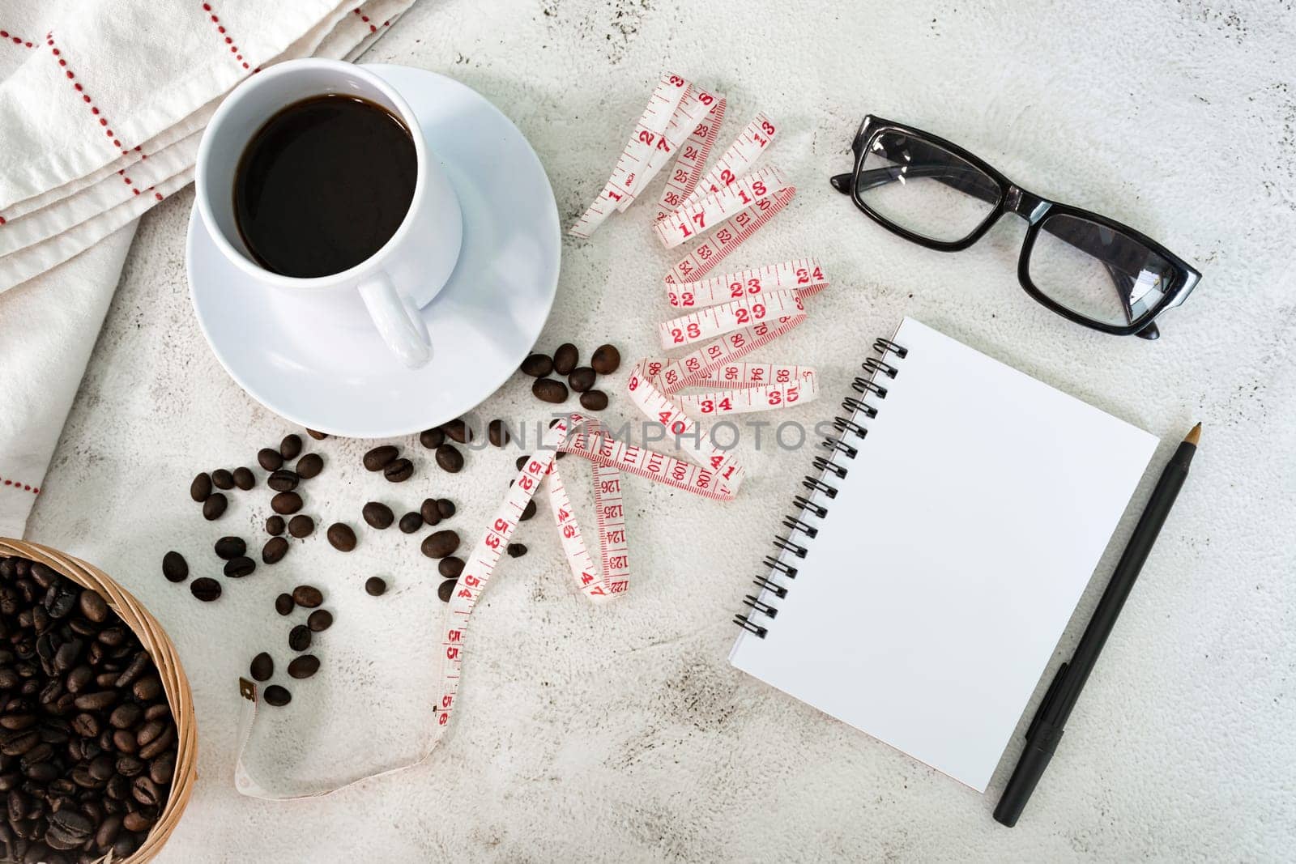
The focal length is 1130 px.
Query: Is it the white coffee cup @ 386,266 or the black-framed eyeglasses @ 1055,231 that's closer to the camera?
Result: The white coffee cup
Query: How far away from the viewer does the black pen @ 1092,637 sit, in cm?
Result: 42.1 cm
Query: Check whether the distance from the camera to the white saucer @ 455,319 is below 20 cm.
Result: No
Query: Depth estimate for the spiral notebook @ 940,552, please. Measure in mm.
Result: 418 mm
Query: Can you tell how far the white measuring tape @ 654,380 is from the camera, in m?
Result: 0.432 m
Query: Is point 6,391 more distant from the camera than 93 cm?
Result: No
